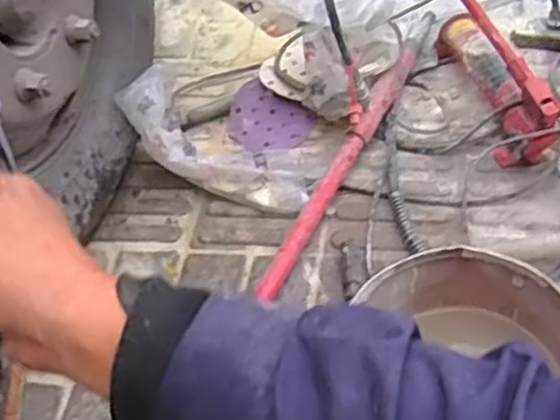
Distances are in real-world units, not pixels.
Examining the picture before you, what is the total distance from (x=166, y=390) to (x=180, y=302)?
0.043 meters

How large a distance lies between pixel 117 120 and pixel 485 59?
0.576 meters

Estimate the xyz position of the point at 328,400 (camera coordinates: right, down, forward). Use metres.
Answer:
(0.024, 0.088, 0.343)

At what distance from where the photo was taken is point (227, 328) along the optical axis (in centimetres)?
37.2

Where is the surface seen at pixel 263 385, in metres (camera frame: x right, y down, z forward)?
(-0.006, 0.083, 0.357)

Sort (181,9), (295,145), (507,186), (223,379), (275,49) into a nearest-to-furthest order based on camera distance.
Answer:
(223,379) → (507,186) → (295,145) → (275,49) → (181,9)

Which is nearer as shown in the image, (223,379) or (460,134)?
(223,379)

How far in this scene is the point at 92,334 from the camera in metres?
0.385

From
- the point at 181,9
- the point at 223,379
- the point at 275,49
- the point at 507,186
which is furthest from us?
the point at 181,9

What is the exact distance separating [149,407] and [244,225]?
0.733 m

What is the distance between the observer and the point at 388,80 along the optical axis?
45.06 inches

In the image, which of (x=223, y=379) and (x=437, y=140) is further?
(x=437, y=140)

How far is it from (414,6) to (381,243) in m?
0.513

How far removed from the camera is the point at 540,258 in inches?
36.20

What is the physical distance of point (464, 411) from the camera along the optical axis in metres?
0.318

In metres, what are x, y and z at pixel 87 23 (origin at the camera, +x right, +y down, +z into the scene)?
(-0.245, -0.245, 0.973)

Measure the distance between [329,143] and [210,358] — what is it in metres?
0.829

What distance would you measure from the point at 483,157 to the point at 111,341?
0.812 m

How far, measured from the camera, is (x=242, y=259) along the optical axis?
42.43 inches

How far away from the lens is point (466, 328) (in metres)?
0.825

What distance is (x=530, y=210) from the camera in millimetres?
1020

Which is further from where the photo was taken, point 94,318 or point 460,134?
point 460,134

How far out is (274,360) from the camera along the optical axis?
1.181 ft
